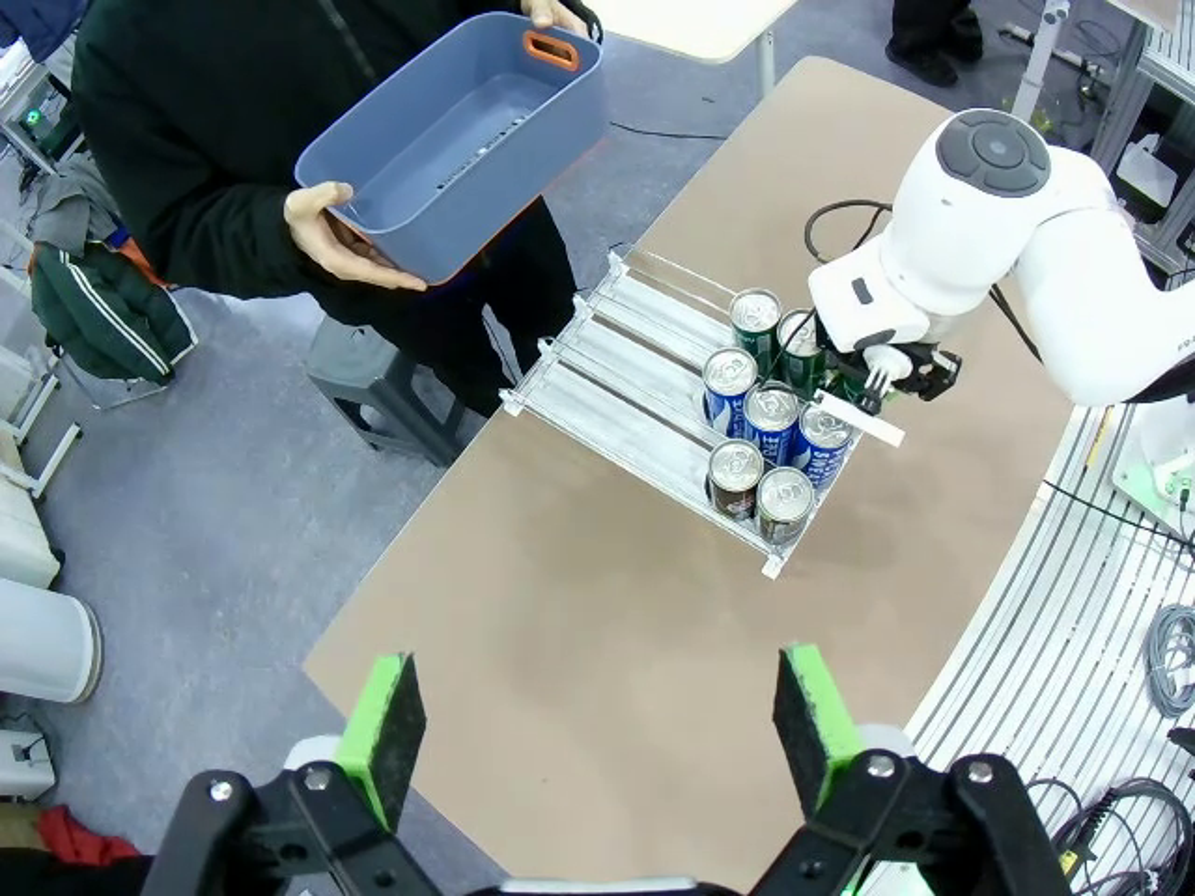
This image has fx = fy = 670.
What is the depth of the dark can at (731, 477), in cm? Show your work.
True span ≈ 4.5 cm
Edge pixels: (709, 473), (756, 483)
Span in pixels = √((756 − 709)² + (483 − 473)²) = 48 px
Depth = focal length × true span / span in pixels = 670 × 4.5 / 48 = 62.8 cm
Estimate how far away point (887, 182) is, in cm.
82.5
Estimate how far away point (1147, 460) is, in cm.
73.5
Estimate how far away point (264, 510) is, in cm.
188.6
